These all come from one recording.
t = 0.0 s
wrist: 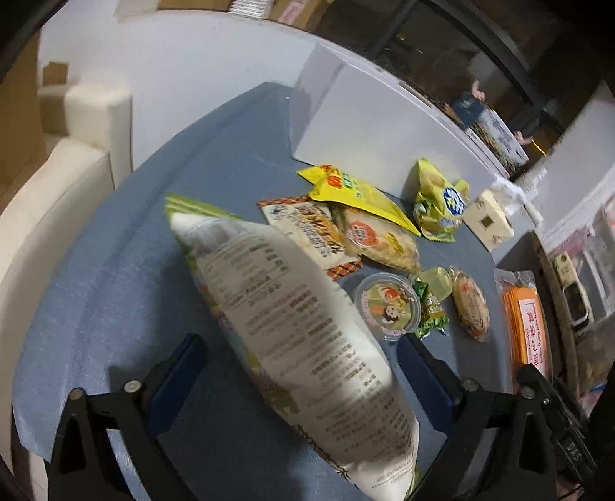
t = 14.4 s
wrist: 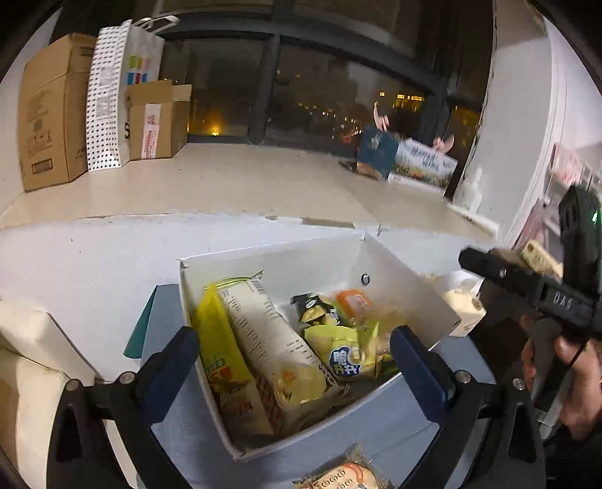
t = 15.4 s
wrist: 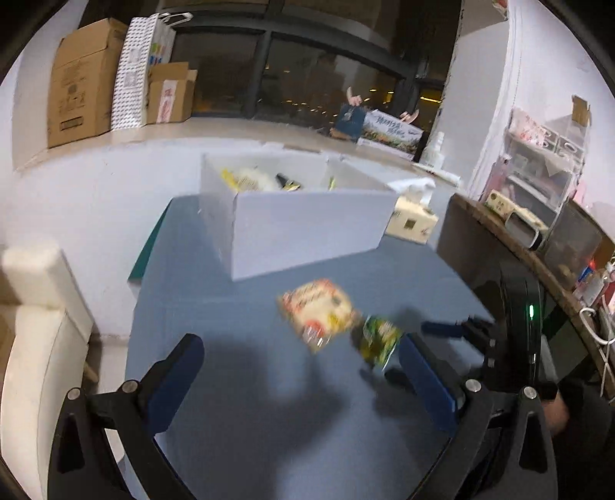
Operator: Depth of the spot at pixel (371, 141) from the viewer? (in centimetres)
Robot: 79.8
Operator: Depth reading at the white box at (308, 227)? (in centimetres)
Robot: 30.2
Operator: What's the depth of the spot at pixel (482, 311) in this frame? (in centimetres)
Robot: 36.3
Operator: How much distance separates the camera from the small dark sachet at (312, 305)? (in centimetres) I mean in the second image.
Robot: 28.0
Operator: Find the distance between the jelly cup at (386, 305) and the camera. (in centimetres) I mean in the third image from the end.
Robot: 14.4
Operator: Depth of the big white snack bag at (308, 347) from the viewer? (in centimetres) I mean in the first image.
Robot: 9.4
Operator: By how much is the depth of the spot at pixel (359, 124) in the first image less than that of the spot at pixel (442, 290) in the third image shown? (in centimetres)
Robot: 18.2
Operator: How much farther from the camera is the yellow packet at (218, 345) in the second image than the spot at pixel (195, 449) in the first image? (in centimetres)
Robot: 12.9
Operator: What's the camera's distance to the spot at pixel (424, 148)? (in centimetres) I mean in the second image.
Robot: 59.9
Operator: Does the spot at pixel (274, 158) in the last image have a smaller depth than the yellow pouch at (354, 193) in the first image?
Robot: no
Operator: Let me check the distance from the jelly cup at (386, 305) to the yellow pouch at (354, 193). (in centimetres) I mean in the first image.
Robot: 10.5
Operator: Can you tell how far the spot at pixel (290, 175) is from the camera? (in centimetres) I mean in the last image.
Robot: 46.4
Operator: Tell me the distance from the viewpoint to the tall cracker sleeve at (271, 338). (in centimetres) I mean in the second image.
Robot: 20.5
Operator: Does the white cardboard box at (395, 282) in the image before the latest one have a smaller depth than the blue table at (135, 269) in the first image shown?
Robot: no
